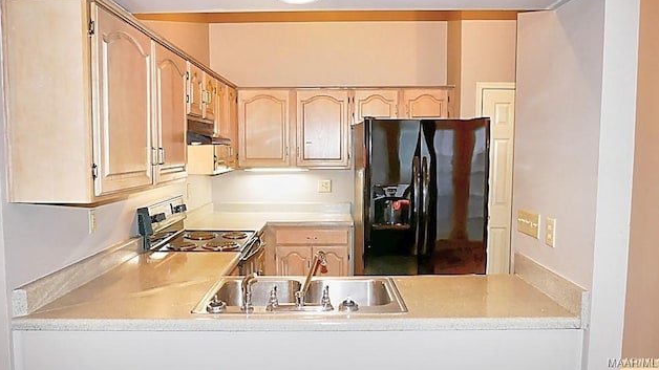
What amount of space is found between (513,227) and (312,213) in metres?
2.64

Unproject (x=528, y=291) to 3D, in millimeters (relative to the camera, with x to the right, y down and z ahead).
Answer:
(833, 448, 2079)

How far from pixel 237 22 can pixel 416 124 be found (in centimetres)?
240

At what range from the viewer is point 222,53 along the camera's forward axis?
16.0 ft

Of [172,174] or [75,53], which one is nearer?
[75,53]

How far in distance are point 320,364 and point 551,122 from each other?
4.37 feet

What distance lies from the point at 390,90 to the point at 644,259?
2.37 metres

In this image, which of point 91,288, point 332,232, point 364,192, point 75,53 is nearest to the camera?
point 75,53

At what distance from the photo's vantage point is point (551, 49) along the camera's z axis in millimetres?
2044

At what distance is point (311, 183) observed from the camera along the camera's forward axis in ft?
16.1

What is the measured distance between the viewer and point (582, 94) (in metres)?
1.79

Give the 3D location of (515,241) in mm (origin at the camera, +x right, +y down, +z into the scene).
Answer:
(901, 274, 2401)

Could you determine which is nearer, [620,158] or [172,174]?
[620,158]

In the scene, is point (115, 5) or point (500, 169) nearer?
point (115, 5)

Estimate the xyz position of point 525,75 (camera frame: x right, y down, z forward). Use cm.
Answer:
(90, -50, 228)

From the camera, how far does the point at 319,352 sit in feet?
5.78

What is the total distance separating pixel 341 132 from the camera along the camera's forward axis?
4503mm

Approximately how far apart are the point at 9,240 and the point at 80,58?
0.67 metres

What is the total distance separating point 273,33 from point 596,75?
364 centimetres

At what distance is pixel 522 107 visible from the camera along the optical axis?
7.61 feet

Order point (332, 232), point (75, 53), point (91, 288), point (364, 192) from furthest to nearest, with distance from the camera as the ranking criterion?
point (332, 232) > point (364, 192) > point (91, 288) > point (75, 53)

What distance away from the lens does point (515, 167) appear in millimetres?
2383

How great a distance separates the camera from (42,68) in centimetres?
163
